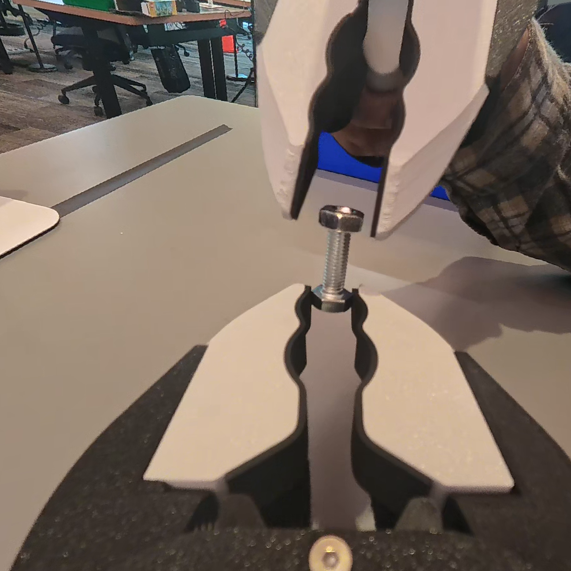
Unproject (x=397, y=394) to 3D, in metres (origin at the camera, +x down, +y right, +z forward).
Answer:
(0.025, 0.026, 0.076)

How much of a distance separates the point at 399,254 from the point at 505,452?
318mm

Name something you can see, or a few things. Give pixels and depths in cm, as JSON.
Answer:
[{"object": "silver nut", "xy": [331, 301], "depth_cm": 11.9}, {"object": "grey table", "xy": [94, 351], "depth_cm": 26.1}]

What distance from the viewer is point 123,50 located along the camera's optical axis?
2925mm

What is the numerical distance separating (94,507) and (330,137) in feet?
1.635

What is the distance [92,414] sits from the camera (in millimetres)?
222

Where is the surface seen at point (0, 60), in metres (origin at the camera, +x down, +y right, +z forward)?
(-2.081, -2.605, 3.954)

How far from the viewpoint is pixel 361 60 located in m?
0.155

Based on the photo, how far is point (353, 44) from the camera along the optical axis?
131 millimetres

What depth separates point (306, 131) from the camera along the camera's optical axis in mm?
111

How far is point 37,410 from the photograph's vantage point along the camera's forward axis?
22.5cm

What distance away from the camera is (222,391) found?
3.21 inches

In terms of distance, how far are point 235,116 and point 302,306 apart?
27.00 inches

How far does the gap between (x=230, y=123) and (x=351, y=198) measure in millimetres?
329

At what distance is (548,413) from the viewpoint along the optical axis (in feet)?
0.698
